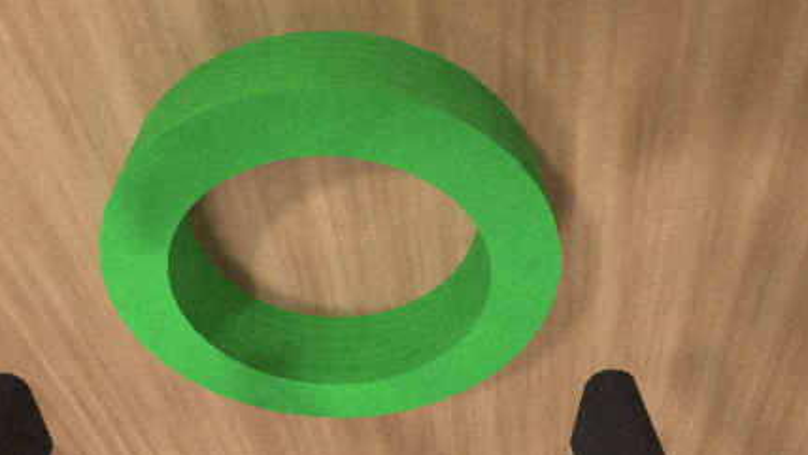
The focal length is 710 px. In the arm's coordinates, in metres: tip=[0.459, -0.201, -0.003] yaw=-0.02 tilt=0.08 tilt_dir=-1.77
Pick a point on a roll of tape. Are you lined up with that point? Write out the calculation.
Roll of tape: at (331, 116)
Going straight down, the gripper lands at: (325, 173)
Gap right in the picture ≈ 0.003 m
Gap up in the picture ≈ 0.032 m
Picture right, in the arm's axes = (cos(yaw), sin(yaw)) = (cos(-0.02), sin(-0.02)) = (1.000, -0.020)
Picture up, in the arm's axes = (-sin(yaw), cos(yaw)) = (0.020, 1.000)
Move = gap right × picture right + gap up × picture up = 0.003 × (1.000, -0.020) + 0.032 × (0.020, 1.000) = (0.004, 0.032) m
New position = tip + move = (0.459, -0.201) + (0.004, 0.032) = (0.463, -0.169) m
Distance to move = √(0.004² + 0.032²) = 0.032 m
Lined up (within 0.02 m)? 0.032 ≥ 0.02, so no
